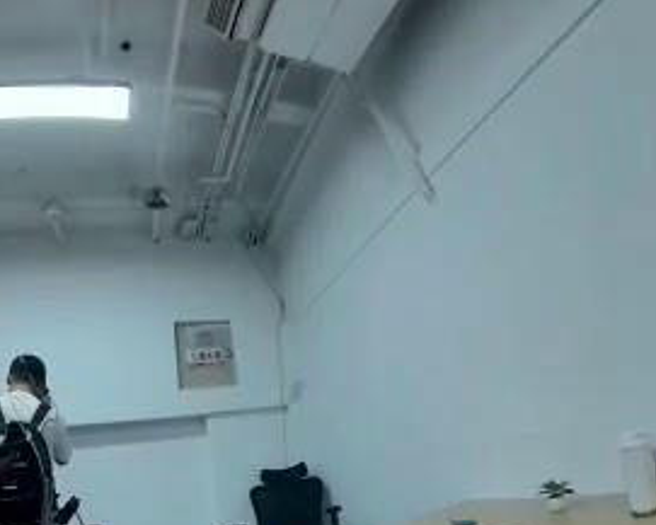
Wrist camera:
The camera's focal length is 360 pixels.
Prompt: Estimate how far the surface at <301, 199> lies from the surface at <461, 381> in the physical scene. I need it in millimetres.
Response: 1840 millimetres

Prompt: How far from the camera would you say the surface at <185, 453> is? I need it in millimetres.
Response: The camera is 2196 millimetres from the surface at <185, 453>.

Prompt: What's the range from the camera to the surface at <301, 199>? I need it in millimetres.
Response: Maybe 2827 millimetres.

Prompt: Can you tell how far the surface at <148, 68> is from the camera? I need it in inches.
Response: It's roughly 80.8 inches from the lens.

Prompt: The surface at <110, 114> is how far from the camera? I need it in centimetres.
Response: It's roughly 171.4 centimetres from the lens.

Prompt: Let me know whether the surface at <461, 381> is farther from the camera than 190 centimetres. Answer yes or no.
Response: No

